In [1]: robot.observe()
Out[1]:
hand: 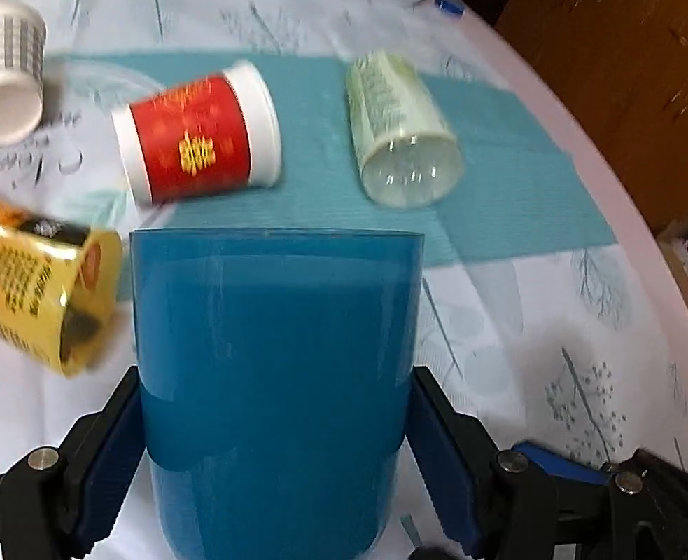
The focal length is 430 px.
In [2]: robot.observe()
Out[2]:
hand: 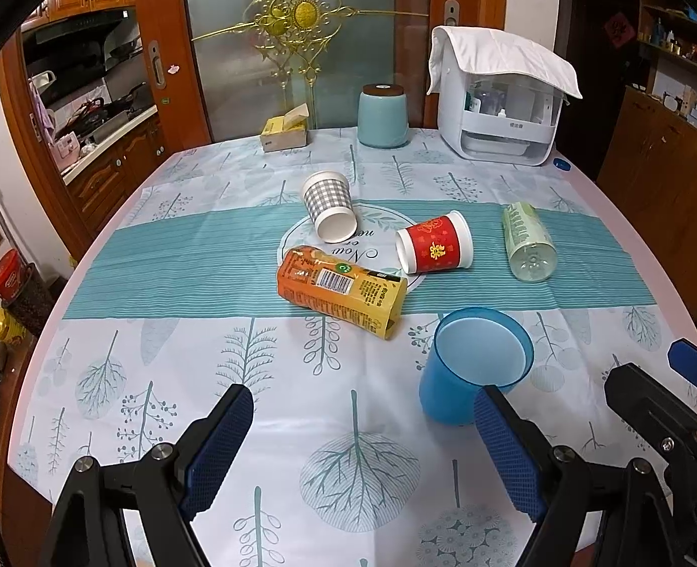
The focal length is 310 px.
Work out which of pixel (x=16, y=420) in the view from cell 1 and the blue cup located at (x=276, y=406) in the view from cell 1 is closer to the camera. the blue cup located at (x=276, y=406) in the view from cell 1
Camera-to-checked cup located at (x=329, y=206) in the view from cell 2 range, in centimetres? ~38.0 centimetres
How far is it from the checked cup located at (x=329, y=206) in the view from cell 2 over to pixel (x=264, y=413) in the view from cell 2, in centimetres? ~25.1 centimetres
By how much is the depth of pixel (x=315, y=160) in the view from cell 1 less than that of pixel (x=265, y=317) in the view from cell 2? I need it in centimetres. 5.4 centimetres
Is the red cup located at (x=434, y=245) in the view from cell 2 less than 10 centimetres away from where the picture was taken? nope
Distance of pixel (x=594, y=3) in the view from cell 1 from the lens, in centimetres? ~135.1 centimetres
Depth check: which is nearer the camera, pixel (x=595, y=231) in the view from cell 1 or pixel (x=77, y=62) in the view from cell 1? pixel (x=77, y=62) in the view from cell 1
